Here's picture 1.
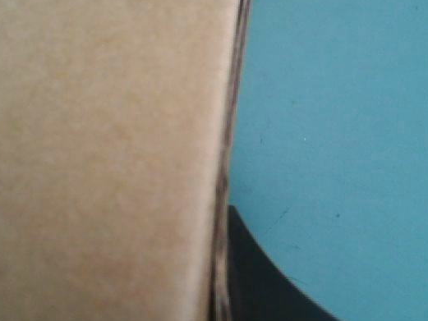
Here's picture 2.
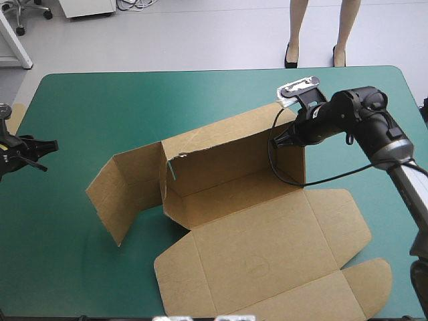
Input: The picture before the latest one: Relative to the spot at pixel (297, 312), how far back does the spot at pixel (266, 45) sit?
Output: About 23.6 centimeters
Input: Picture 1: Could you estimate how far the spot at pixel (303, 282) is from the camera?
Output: About 30.0 centimeters
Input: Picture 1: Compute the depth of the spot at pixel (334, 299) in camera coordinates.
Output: About 30.1 centimeters
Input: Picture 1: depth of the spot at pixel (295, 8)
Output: About 31.1 centimeters
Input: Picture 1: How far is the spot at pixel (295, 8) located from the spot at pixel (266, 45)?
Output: About 3.8 centimeters
